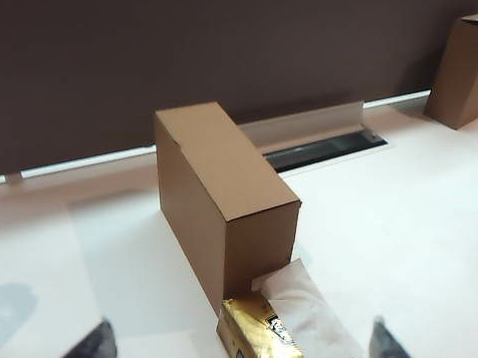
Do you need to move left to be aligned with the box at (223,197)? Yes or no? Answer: yes
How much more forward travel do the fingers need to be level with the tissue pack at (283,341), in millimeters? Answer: 260 millimeters
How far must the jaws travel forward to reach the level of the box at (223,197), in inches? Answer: 13.4 inches
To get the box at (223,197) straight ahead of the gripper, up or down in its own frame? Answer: down
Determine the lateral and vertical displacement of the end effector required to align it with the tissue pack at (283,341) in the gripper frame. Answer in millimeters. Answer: right by 4 millimeters, then down by 321 millimeters
